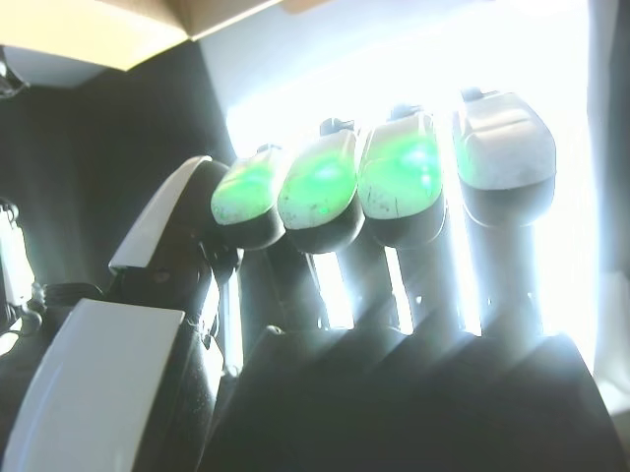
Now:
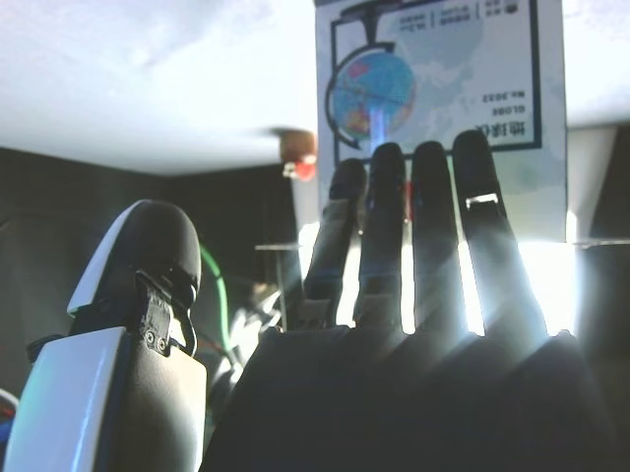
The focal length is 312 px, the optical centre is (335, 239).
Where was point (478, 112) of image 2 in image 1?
out of view
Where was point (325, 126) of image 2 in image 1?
out of view
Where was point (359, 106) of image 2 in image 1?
out of view
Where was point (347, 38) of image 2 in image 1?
out of view
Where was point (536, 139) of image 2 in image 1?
out of view
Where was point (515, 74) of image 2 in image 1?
out of view
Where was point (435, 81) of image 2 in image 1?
out of view
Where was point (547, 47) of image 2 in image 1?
out of view
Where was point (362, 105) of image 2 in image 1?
out of view
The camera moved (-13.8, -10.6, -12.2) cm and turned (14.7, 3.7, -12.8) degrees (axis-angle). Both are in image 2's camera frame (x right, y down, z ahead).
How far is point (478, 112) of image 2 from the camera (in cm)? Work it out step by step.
Match in image 1: out of view, so can't triangulate
Depth ~ 18.6 cm
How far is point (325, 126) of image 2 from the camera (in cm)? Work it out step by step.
Match in image 1: out of view, so can't triangulate
Depth ~ 22.1 cm
